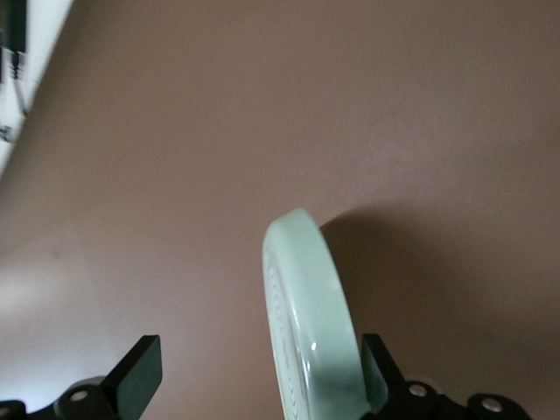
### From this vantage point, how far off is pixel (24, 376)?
781 mm

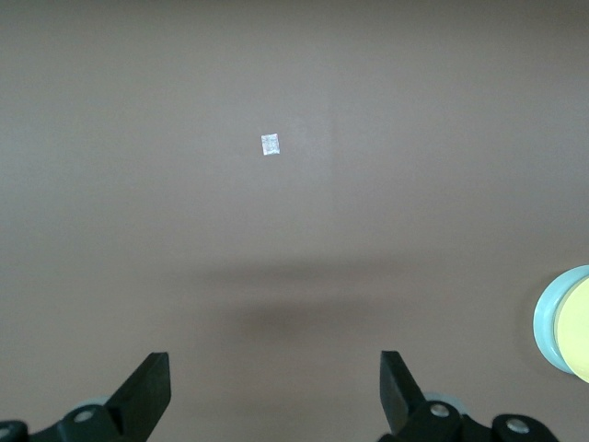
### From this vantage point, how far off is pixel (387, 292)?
554 mm

